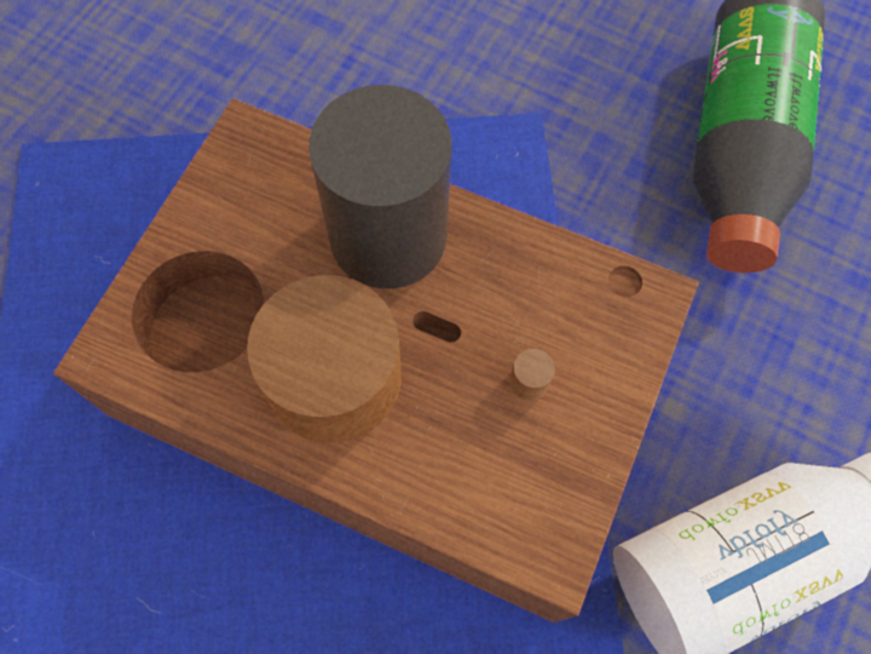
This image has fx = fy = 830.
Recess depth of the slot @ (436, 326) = 1 centimetre
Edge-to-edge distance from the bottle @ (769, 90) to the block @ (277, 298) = 4 centimetres
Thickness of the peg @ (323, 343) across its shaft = 5 centimetres
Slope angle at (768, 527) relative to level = 18 deg
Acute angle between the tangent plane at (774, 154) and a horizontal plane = 25 deg
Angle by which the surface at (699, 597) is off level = 6 deg
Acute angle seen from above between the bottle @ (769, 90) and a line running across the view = 76 deg
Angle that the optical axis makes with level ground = 68 deg
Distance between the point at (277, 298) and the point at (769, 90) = 25 centimetres
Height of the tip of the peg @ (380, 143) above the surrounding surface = 6 centimetres
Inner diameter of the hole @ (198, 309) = 5 centimetres
